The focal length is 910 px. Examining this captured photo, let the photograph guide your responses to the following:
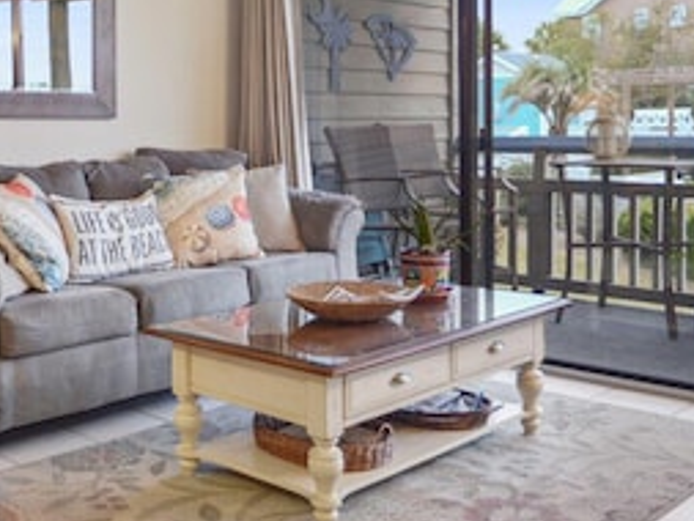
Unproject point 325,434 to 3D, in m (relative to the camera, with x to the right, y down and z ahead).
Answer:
(-0.07, 0.44, 2.45)

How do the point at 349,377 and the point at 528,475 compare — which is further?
the point at 528,475

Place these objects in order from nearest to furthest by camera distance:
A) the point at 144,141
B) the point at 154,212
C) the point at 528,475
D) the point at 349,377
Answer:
the point at 349,377 < the point at 528,475 < the point at 154,212 < the point at 144,141

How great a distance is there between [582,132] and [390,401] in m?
2.05

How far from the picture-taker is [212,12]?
4.86 m

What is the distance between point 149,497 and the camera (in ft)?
8.82

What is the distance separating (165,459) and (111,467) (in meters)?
0.18

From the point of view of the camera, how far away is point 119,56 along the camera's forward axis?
4365 millimetres

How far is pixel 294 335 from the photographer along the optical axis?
8.78ft

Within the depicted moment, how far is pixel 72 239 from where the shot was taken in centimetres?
344

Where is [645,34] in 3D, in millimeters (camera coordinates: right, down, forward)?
(1235, -961, 3943)

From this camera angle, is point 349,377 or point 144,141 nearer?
point 349,377

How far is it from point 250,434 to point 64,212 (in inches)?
46.9

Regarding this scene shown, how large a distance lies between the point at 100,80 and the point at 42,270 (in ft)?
4.64

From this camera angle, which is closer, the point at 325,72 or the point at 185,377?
the point at 185,377

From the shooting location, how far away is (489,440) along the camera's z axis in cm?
330

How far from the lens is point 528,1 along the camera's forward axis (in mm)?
4213

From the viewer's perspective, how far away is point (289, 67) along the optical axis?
474 centimetres

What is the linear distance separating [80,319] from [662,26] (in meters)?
2.62

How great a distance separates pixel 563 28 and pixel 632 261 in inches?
42.2

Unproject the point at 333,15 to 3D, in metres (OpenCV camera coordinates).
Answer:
(-0.08, -1.35, 4.93)

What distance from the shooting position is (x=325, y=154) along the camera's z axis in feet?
16.5

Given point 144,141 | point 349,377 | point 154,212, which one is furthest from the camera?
point 144,141
